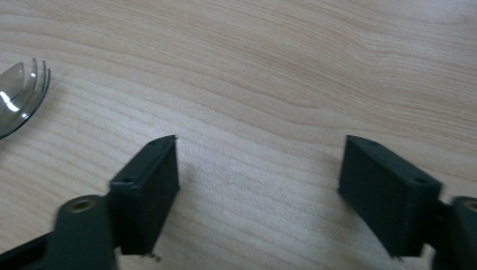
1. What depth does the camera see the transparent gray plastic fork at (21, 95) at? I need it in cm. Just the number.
12.0
